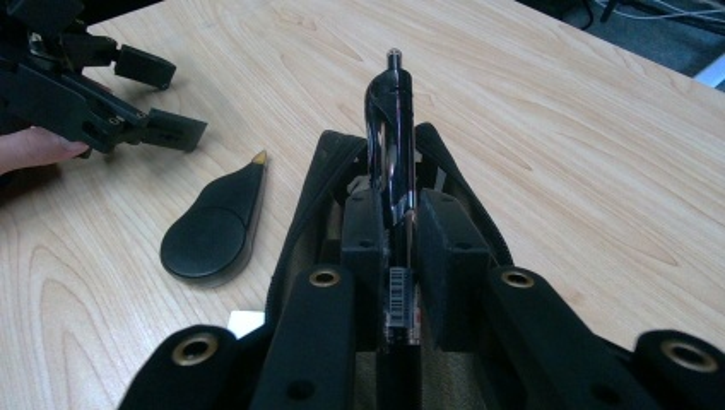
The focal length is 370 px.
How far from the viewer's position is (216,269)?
0.652ft

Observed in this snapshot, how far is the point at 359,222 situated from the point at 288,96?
247mm

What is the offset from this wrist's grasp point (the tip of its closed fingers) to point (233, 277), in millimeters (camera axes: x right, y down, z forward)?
(-83, 36, 101)

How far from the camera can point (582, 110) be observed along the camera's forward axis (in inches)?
11.57

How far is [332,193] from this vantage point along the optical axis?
5.97 inches

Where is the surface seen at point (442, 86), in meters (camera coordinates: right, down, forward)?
(0.068, -0.100, 0.313)

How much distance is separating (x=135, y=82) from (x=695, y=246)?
17.06 inches

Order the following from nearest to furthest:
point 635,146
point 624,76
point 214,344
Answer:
point 214,344, point 635,146, point 624,76

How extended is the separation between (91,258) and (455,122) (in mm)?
263

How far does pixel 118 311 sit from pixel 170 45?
270 millimetres

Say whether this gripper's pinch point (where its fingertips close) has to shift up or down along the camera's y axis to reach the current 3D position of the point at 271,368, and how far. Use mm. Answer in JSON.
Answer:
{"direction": "down", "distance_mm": 16}

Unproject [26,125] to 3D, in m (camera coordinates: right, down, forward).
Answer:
(-0.204, -0.048, 0.224)

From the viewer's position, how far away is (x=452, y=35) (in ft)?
1.178

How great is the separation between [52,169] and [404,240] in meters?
0.285

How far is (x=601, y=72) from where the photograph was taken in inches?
12.69

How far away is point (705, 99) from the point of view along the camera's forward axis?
0.299 m

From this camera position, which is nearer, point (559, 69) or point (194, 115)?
point (194, 115)

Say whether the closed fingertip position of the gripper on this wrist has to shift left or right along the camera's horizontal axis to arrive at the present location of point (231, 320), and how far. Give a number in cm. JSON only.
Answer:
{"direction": "left", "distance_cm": 7.5}

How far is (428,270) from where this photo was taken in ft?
0.292

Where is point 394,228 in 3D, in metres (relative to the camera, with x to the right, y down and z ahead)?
(0.009, 0.007, 0.107)

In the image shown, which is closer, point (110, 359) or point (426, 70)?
point (110, 359)

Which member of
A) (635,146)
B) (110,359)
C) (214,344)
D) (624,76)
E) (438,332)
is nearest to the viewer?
(214,344)

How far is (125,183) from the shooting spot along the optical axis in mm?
256

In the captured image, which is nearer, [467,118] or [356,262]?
[356,262]

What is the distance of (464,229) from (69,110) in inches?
8.83

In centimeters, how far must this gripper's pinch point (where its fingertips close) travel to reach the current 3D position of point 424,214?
1.8

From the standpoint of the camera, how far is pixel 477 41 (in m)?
0.352
